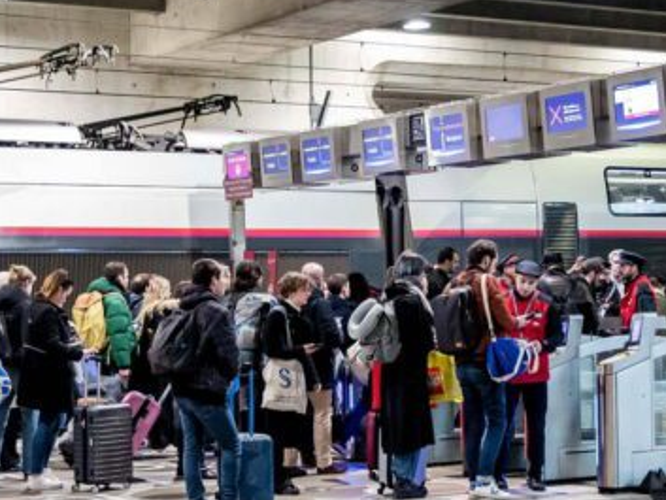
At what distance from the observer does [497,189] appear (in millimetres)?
20700

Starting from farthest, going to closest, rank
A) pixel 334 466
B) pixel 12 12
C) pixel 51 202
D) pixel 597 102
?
pixel 12 12 > pixel 51 202 > pixel 334 466 > pixel 597 102

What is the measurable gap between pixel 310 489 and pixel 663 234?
11512 mm

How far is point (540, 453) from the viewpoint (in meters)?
11.5

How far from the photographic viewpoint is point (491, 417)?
11.0 meters

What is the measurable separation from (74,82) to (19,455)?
34.2 ft

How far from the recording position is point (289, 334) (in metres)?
11.1

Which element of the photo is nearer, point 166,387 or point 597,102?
point 597,102

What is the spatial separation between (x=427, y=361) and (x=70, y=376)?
2.75 meters

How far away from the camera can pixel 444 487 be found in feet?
38.5

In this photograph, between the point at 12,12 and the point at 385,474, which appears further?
the point at 12,12

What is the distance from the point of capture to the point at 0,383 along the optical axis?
10504 millimetres

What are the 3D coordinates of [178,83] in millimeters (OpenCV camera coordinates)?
(-2540, -2723, 25143)

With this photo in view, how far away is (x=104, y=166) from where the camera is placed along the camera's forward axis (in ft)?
60.4

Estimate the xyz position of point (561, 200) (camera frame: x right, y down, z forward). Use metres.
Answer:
(3.12, -0.67, 21.10)

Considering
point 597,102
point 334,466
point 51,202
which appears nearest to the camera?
point 597,102

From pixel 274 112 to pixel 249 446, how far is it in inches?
660

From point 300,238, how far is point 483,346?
29.2 ft

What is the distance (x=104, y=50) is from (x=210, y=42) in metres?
4.01

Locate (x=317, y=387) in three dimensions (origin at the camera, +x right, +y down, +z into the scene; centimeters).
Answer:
(-12, 113, 1260)

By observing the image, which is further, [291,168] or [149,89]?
[149,89]

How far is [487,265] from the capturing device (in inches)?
449

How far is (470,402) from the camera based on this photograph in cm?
1142
